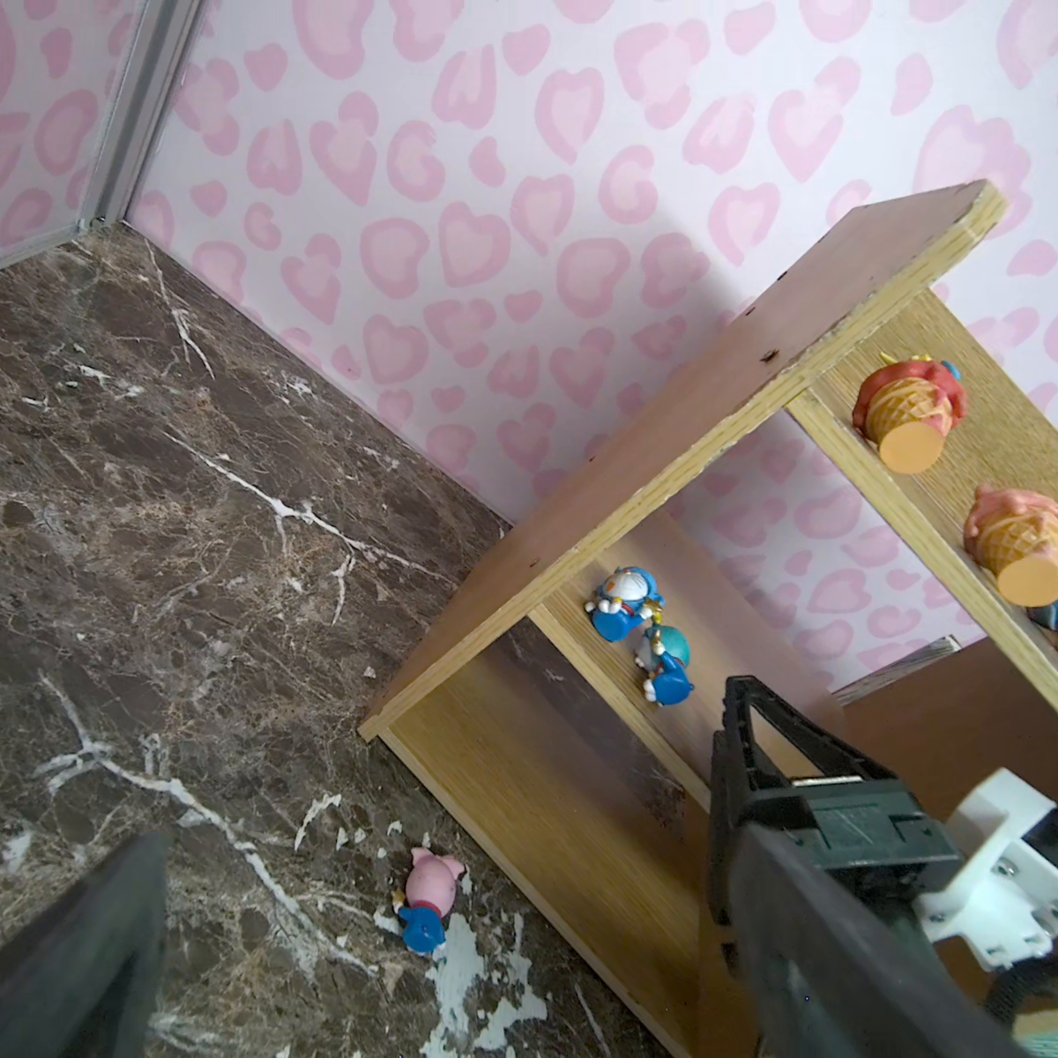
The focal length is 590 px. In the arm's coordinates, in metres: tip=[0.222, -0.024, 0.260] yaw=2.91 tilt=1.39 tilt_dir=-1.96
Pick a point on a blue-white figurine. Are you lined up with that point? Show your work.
Blue-white figurine: pixel (624, 604)
Spot straight below the gripper: below the picture
Gap right in the picture ≈ 0.167 m
Gap up in the picture ≈ 0.186 m
Picture right, in the arm's axes = (cos(yaw), sin(yaw)) = (cos(2.91), sin(2.91)) = (-0.973, 0.230)
Picture up, in the arm's axes = (-sin(yaw), cos(yaw)) = (-0.230, -0.973)
Move = gap right × picture right + gap up × picture up = 0.167 × (-0.973, 0.230) + 0.186 × (-0.230, -0.973) = (-0.205, -0.143) m
New position = tip + move = (0.222, -0.024) + (-0.205, -0.143) = (0.017, -0.167) m
Distance to move = √((-0.205)² + (-0.143)²) = 0.250 m
Lined up (within 0.02 m)? 0.250 ≥ 0.02, so no
